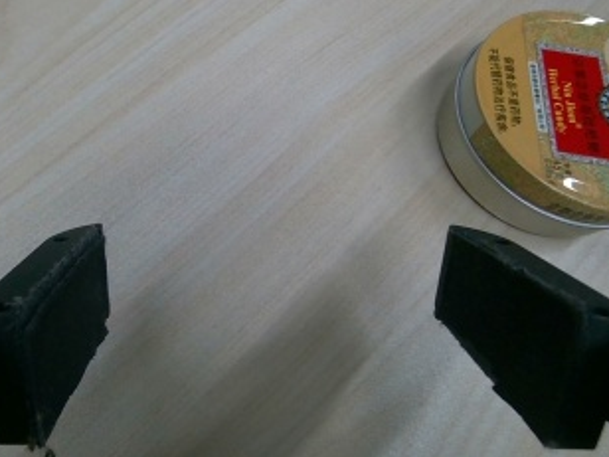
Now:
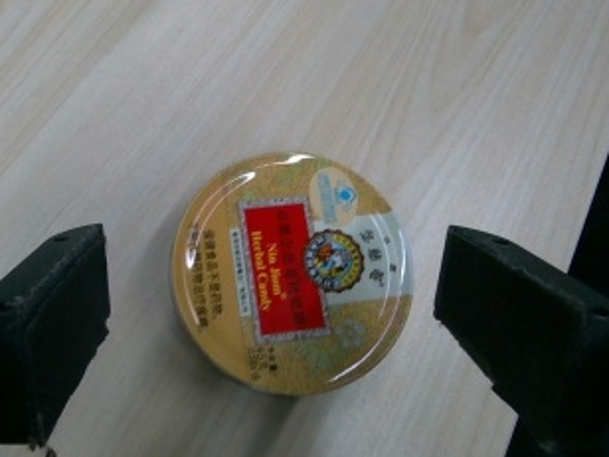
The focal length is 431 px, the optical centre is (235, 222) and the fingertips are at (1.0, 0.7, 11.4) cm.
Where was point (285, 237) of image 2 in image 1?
[580, 80]
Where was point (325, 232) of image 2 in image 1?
out of view
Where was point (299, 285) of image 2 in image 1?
[594, 121]
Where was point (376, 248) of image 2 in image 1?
out of view
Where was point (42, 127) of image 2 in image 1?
out of view
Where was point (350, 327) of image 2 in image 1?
out of view
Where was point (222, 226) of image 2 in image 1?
[521, 57]
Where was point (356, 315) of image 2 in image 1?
out of view
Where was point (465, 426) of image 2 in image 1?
out of view
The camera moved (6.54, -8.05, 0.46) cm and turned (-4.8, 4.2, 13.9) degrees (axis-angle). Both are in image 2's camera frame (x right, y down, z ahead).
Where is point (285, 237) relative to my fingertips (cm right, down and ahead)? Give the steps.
Same point in image 1: (580, 80)
Lens distortion: small
Without the rotation = (580, 80) rotated by (4.8, -4.2, -13.9) degrees = (496, -28)
Shift in y = -28 - 237 = -265 px
Pixels from centre = -28 - 222 = -250 px
Depth = (focal length × move down - pixels from centre × move ahead) / shift = (431 × (-8.05) - (-250) × 0.46) / (-265) = (-3469.55 - (-115)) / (-265) = -3354.55 / (-265) = 12.7 cm
Right of the camera = (x - centre x) × depth / focal length = (285 - 235) × 12.7 / 431 = 1.5 cm
Down from the camera = (y - centre y) × depth / focal length = (237 - 222) × 12.7 / 431 = 0.4 cm
From the fingertips = (right, down, depth) - fingertips = (1.5, 0.4, 12.7) - (1.0, 0.7, 11.4) = (0.5, -0.3, 1.3) cm
Would the fingertips close on that exact spot? maybe
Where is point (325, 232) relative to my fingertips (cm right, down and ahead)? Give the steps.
Same point in image 1: out of view, so can't triangulate
Depth by eye ≈ 12.7 cm
Right of the camera = (x - centre x) × depth / focal length = (325 - 235) × 12.7 / 431 = 2.7 cm
Down from the camera = (y - centre y) × depth / focal length = (232 - 222) × 12.7 / 431 = 0.3 cm
From the fingertips = (right, down, depth) - fingertips = (2.7, 0.3, 12.7) - (1.0, 0.7, 11.4) = (1.7, -0.4, 1.3) cm
Would the fingertips close on that exact spot? maybe
